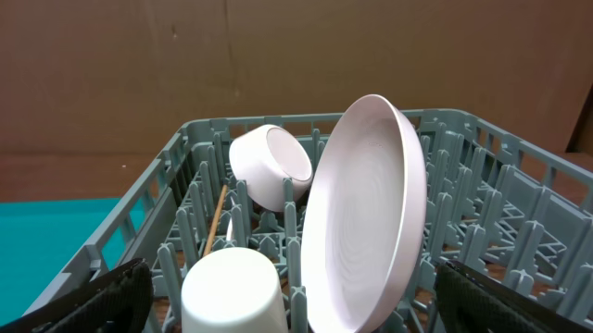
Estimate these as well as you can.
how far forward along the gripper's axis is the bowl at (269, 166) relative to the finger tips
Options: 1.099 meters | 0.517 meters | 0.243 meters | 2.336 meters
0.243 meters

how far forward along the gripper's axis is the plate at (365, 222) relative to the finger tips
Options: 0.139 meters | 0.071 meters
0.139 meters

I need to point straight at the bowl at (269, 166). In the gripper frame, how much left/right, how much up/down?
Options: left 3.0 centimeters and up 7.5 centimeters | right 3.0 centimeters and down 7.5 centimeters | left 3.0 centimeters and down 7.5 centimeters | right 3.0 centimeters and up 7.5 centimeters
left 3.0 centimeters and down 7.5 centimeters

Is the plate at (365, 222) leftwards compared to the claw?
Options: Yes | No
No

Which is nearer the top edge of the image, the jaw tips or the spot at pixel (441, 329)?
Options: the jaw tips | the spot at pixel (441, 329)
the jaw tips

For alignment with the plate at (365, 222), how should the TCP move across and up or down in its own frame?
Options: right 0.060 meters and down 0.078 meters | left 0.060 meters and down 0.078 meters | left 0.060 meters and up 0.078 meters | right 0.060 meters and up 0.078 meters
right 0.060 meters and down 0.078 meters

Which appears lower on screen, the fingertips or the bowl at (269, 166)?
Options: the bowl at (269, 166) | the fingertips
the fingertips

